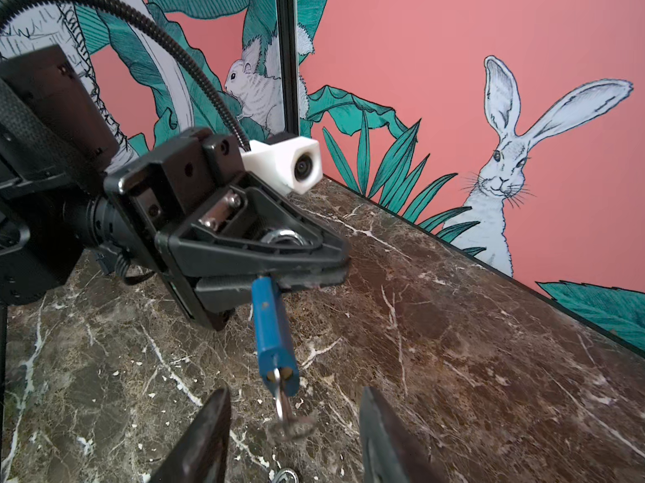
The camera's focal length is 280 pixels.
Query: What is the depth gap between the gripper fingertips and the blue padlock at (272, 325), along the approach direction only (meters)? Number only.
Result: 0.02
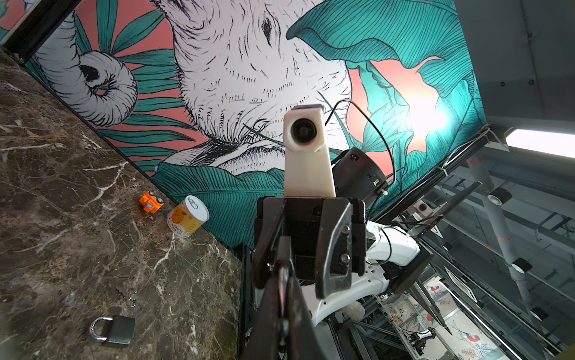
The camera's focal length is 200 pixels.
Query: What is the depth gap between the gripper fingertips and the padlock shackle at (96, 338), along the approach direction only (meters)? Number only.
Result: 0.08
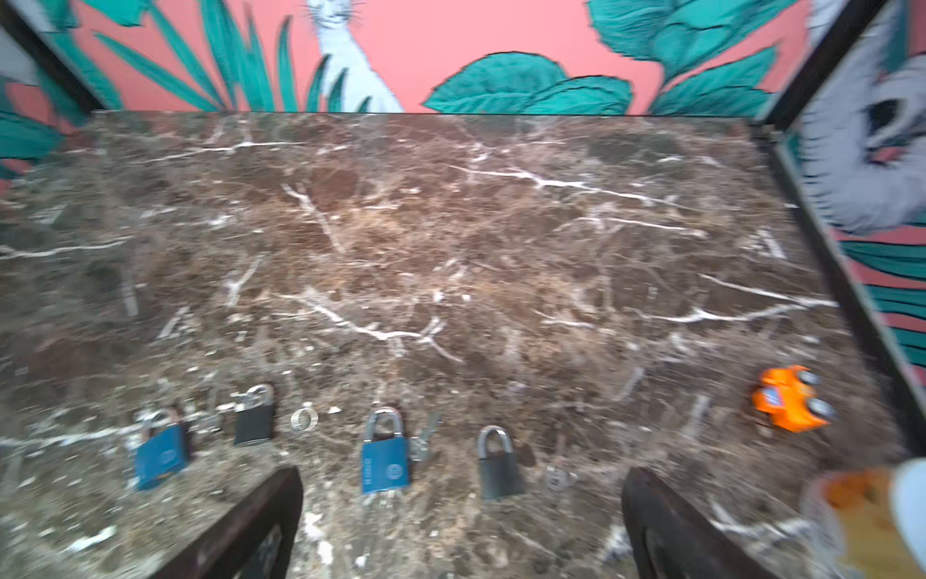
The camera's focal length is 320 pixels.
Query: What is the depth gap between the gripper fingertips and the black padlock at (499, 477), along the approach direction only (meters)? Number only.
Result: 0.11
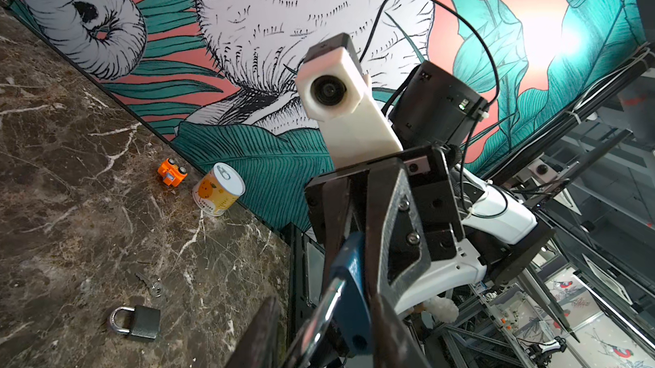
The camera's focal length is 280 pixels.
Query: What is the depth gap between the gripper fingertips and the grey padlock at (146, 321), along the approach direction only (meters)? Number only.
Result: 0.14
